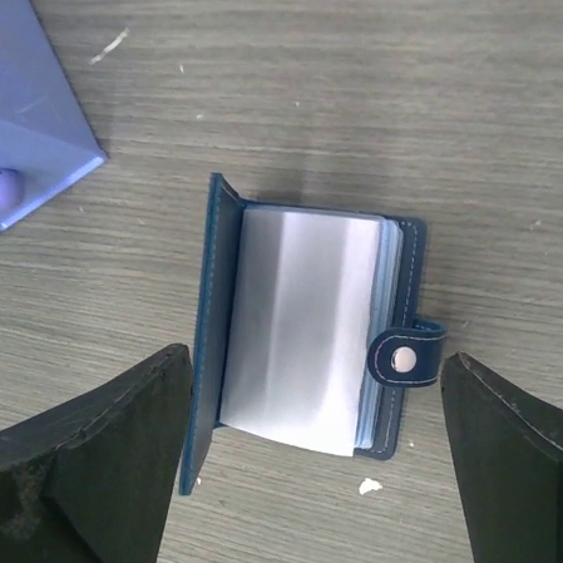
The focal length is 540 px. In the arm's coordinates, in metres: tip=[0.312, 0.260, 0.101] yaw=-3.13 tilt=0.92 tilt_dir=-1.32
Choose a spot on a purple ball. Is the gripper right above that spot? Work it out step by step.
Purple ball: pixel (0, 184)
Spot straight below the gripper: (369, 346)
Error right in the image ≈ -0.155 m
Error up in the image ≈ 0.068 m
Image right, in the arm's axes = (cos(yaw), sin(yaw)) = (cos(-3.13), sin(-3.13)) = (-1.000, -0.012)
Image up, in the arm's axes = (-sin(yaw), cos(yaw)) = (0.012, -1.000)
Move = error right × image right + error up × image up = -0.155 × (-1.000, -0.012) + 0.068 × (0.012, -1.000) = (0.156, -0.066) m
New position = tip + move = (0.312, 0.260) + (0.156, -0.066) = (0.468, 0.194) m
Length of the move = √(0.156² + (-0.066)²) = 0.169 m
Lined up (within 0.02 m)? 0.169 ≥ 0.02, so no
